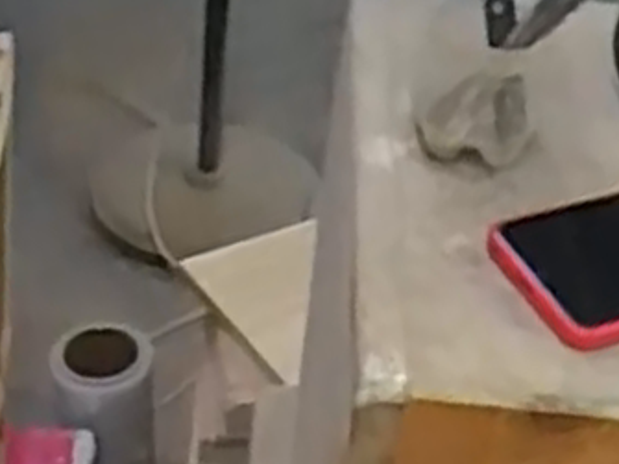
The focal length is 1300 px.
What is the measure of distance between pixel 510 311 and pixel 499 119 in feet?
0.332

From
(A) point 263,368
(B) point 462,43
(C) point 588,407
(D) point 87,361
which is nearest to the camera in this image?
(C) point 588,407

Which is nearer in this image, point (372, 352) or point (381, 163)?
point (372, 352)

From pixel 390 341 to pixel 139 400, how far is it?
0.797 m

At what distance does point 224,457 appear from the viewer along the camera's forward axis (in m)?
1.148

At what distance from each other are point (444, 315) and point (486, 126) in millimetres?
117

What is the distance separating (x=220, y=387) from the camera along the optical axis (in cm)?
111.2

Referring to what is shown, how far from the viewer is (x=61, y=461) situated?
1.237 meters

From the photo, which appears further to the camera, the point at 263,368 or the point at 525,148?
the point at 263,368

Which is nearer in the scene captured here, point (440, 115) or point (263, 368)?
point (440, 115)

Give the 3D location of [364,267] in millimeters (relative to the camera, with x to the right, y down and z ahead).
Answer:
(24, 15, 572)

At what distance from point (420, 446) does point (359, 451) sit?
0.98 inches

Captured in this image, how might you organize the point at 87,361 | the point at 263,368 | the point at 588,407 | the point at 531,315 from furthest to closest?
1. the point at 87,361
2. the point at 263,368
3. the point at 531,315
4. the point at 588,407

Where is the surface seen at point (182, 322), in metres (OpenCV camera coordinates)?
(-0.184, 0.131, 1.895)

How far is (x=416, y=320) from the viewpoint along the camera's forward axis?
1.719ft

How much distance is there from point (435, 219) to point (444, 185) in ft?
0.070

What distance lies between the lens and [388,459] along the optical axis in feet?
1.683

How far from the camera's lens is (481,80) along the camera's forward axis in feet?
1.958

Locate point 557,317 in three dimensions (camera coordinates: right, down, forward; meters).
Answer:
(0.102, 0.035, 0.533)

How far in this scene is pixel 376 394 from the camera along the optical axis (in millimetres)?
502

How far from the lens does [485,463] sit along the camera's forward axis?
0.507 m

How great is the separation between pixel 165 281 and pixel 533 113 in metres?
1.367

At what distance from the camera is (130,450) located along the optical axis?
4.305ft
